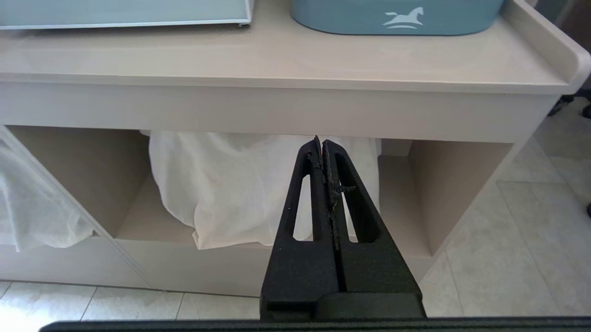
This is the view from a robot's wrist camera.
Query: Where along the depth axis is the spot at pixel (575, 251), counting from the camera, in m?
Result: about 1.167m
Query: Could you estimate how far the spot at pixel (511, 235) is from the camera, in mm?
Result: about 1202mm
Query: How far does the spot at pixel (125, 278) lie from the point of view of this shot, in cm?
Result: about 99.6cm
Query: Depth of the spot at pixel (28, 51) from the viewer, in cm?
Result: about 43.3cm
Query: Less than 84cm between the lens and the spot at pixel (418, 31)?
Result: yes
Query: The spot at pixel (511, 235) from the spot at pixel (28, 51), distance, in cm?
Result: about 152.4cm
